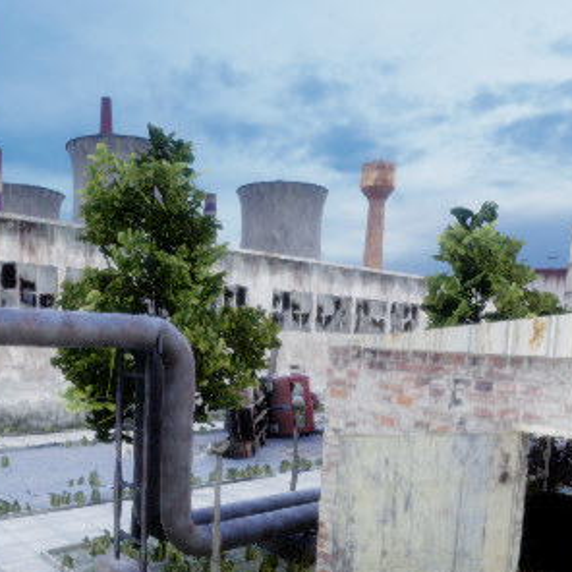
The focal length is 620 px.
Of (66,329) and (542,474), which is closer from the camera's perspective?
(66,329)

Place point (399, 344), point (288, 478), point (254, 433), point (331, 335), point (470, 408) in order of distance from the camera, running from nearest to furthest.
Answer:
1. point (470, 408)
2. point (399, 344)
3. point (288, 478)
4. point (254, 433)
5. point (331, 335)

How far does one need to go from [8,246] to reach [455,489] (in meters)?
25.2

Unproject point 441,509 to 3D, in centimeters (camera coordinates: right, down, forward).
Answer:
(201, 295, 792)

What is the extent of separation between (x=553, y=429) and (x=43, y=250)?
25.8m

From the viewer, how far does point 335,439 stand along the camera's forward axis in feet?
35.4

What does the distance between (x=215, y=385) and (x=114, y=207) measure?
14.2ft

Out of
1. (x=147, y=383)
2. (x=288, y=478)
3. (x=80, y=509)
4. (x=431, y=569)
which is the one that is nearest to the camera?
(x=431, y=569)

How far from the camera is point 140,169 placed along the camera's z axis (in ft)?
41.5

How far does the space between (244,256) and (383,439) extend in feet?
101

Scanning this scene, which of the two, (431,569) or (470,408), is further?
(470,408)

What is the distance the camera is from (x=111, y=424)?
1248 cm

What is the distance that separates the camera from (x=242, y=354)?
1310 centimetres

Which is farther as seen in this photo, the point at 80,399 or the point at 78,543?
the point at 78,543

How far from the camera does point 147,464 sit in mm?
10611

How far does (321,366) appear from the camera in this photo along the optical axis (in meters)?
42.6

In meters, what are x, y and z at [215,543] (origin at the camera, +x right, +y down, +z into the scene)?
(-1.18, 4.35, 9.73)

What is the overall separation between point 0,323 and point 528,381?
24.5 feet

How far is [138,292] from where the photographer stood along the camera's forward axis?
40.4ft

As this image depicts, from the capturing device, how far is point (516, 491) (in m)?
8.45

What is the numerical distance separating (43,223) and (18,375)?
23.7ft

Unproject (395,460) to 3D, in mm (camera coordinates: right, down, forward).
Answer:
(1350, 2228, 7659)

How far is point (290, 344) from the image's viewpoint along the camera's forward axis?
40.5 m
